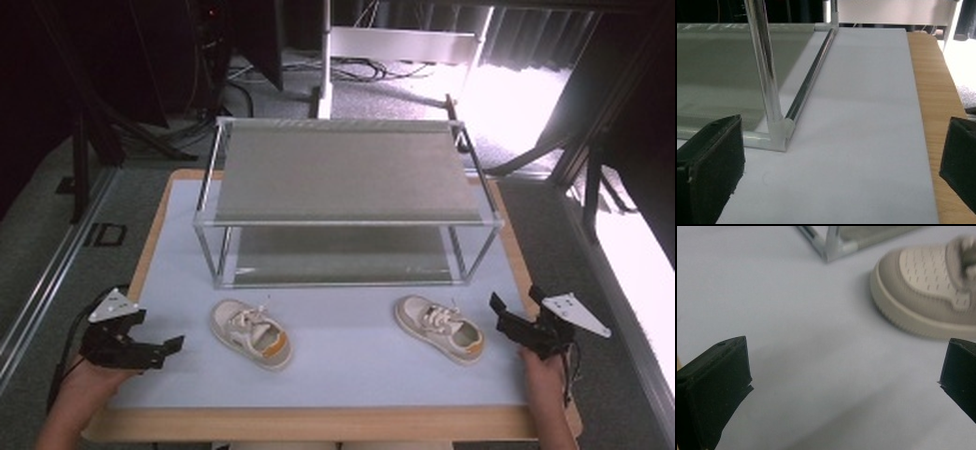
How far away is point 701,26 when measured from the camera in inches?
16.93

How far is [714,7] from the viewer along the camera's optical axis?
1.546 metres

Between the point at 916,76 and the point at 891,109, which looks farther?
the point at 916,76

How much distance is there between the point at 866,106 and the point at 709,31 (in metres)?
0.322

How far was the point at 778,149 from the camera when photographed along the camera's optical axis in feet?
0.594

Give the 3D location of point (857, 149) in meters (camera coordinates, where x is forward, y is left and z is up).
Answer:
(0.185, -0.022, -0.027)

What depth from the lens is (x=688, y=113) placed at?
22.5 cm

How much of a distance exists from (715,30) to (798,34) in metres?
0.144

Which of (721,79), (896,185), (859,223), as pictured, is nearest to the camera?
(859,223)

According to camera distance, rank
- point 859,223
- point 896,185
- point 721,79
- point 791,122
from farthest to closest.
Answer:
point 721,79 > point 791,122 > point 896,185 > point 859,223

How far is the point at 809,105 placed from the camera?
0.232m

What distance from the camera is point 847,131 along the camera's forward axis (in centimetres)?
20.1

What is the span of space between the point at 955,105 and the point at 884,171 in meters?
0.123

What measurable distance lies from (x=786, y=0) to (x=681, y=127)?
161.4cm

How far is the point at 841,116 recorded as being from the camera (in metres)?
0.217

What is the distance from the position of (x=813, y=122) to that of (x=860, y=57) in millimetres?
138

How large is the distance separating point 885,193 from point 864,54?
0.208m

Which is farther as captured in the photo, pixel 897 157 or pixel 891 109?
pixel 891 109

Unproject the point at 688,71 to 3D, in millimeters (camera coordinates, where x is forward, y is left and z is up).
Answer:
(298, 164, 48)

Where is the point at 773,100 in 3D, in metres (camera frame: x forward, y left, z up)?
(0.162, 0.034, 0.007)

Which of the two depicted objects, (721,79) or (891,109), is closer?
(891,109)

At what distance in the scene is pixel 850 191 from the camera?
15.4 centimetres

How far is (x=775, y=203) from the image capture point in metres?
0.148
